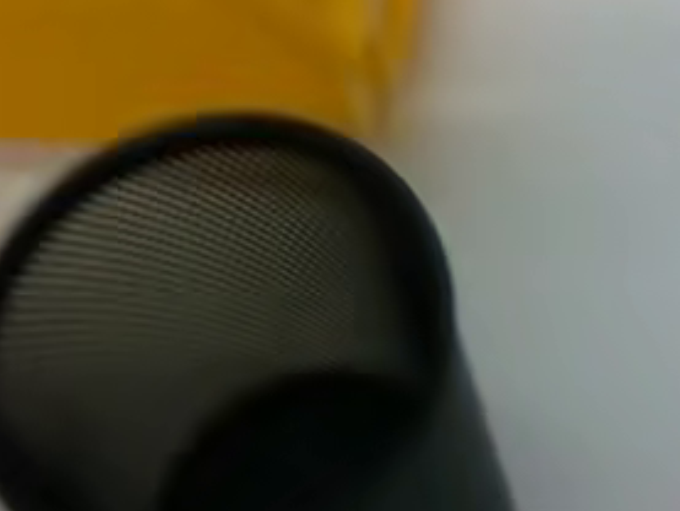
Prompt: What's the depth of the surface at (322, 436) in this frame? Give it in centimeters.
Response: 33.4 centimeters

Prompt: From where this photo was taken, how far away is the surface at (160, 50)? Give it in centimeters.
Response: 33.8 centimeters

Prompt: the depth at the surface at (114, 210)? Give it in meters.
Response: 0.269 meters

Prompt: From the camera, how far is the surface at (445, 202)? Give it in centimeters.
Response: 36.6 centimeters

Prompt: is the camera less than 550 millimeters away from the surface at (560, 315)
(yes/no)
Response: Yes

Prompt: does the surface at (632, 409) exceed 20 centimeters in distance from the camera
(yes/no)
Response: Yes

